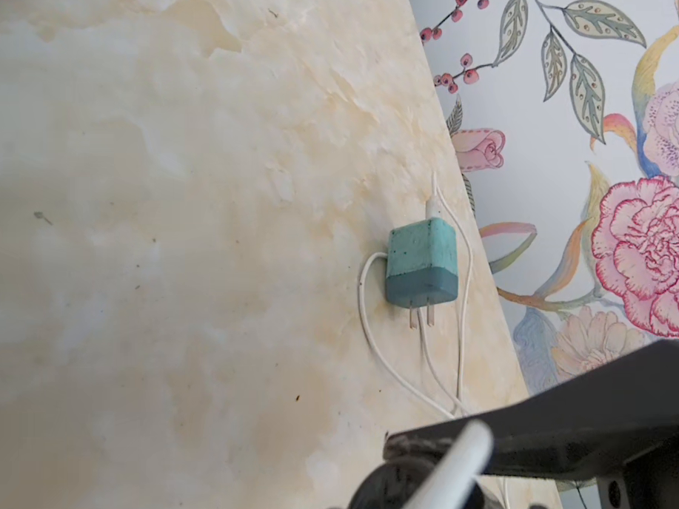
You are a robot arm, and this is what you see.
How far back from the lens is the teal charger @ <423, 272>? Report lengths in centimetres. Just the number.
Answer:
29.7
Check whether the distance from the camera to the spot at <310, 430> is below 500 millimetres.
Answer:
Yes
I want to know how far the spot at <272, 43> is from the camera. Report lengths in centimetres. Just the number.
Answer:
30.0
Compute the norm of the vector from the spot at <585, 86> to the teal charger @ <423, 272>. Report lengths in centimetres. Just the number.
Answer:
32.5
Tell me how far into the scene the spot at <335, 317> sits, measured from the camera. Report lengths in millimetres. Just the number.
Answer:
271
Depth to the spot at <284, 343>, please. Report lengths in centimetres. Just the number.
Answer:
23.9
